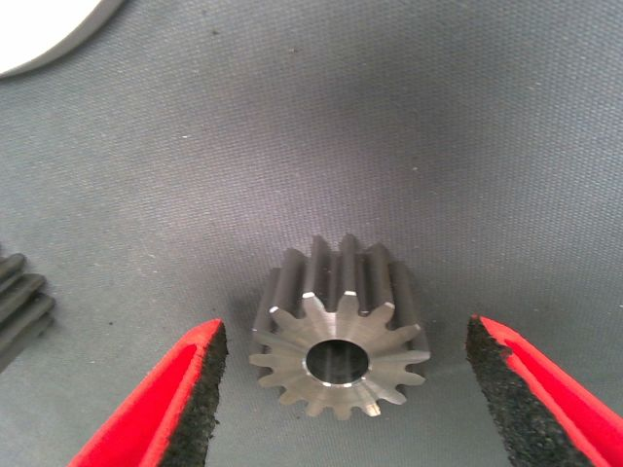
What distance separates the point at (224, 20) from the camera (centimeters)? Leave out the unit.
=> 7.5
Report the depth value at the point at (450, 146). Report lengths in centimeters. Leave out the unit.
=> 8.5
If I'm looking through this camera, how far away is the point at (544, 180) (centimeters)? Leave out the unit.
=> 8.7
Measure how far the point at (421, 119) and the point at (544, 180) are from each other. Report lengths in centimeters. Leave out the unit.
=> 3.4
Please report the distance between the lens and the point at (497, 129). Report lengths in centimeters. Leave out the unit.
=> 8.2
How long would a straight line from the point at (450, 146) to the point at (81, 224) be (centimeters)? Leave out the unit.
=> 9.7
